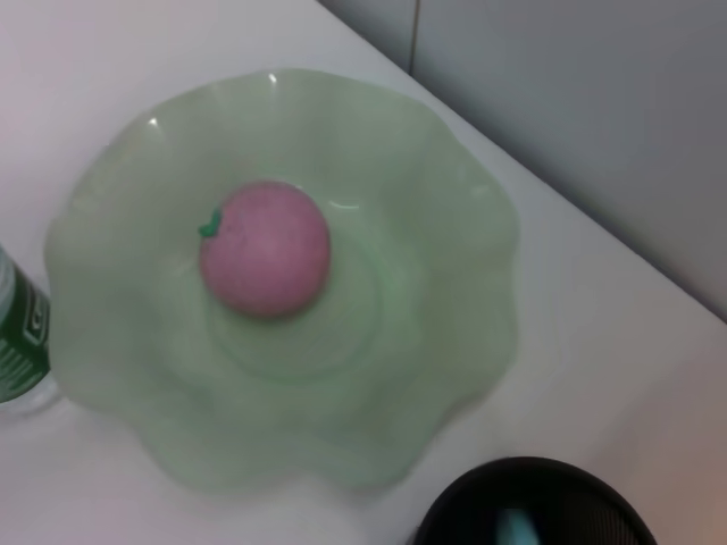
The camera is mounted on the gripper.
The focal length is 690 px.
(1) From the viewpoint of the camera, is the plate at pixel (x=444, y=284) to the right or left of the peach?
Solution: right
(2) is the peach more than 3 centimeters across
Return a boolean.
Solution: True
